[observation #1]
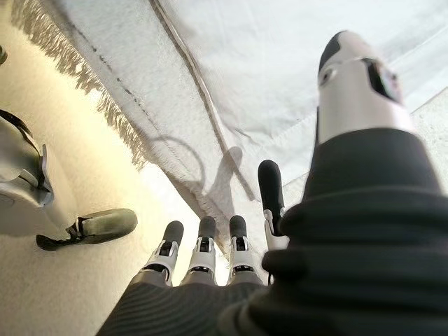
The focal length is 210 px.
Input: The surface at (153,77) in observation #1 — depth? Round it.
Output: 26 cm
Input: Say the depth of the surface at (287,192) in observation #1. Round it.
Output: 22 cm
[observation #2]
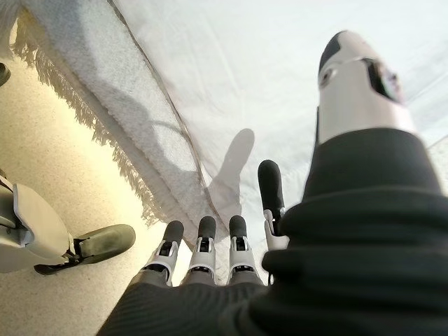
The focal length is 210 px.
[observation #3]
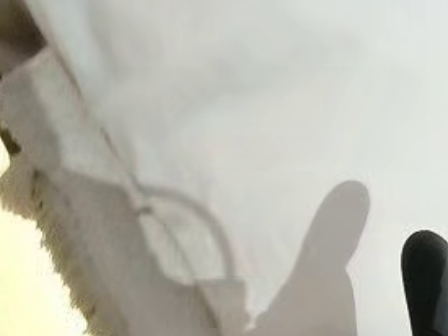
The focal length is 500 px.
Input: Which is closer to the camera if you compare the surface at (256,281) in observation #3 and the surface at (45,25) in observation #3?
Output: the surface at (256,281) in observation #3
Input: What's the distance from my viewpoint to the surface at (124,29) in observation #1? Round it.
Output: 26 cm
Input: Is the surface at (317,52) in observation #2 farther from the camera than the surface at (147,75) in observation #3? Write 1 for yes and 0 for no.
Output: 0
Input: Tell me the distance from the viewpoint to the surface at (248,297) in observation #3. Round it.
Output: 21 cm
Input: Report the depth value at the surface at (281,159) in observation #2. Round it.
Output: 21 cm
